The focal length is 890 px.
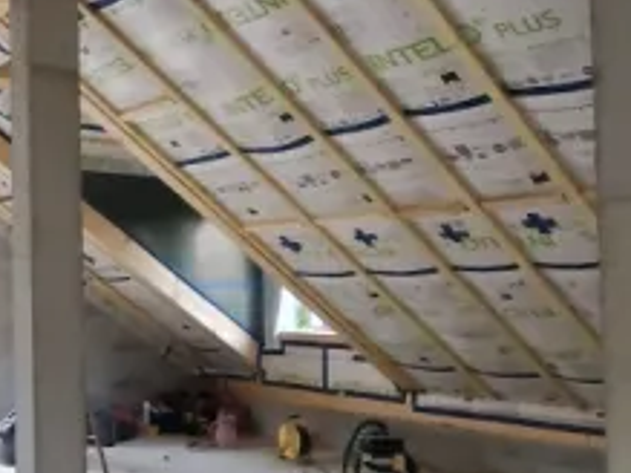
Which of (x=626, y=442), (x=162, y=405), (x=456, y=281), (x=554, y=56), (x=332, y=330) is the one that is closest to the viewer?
(x=626, y=442)

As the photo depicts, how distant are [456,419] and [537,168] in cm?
303

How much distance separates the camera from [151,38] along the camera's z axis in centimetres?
395

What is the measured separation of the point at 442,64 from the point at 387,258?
1.70m

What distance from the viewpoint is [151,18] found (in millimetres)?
3825

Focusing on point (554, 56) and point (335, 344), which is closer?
point (554, 56)

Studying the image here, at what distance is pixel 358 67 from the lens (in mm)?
3632

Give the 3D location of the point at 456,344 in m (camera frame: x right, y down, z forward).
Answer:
(0.76, 0.64, 5.69)

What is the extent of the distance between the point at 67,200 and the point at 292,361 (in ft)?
13.5

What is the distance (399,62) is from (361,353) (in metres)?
3.18

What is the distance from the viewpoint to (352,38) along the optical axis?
3.54 metres

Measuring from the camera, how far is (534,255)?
444 centimetres

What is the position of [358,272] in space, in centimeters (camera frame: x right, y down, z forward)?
(20, 21, 528)

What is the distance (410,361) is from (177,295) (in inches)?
72.4

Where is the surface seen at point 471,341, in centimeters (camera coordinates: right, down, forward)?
(83, 61, 559)

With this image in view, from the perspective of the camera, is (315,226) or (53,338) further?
(315,226)

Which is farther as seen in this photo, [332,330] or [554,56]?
[332,330]

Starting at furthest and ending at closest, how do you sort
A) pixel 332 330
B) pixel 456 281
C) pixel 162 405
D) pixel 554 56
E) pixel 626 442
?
pixel 162 405 > pixel 332 330 > pixel 456 281 > pixel 554 56 > pixel 626 442

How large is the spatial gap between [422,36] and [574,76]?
503 mm

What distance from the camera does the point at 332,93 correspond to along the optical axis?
3.86 meters

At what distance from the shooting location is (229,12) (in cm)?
363

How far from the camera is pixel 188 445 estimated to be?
757 cm

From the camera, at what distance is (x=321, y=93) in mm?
3883
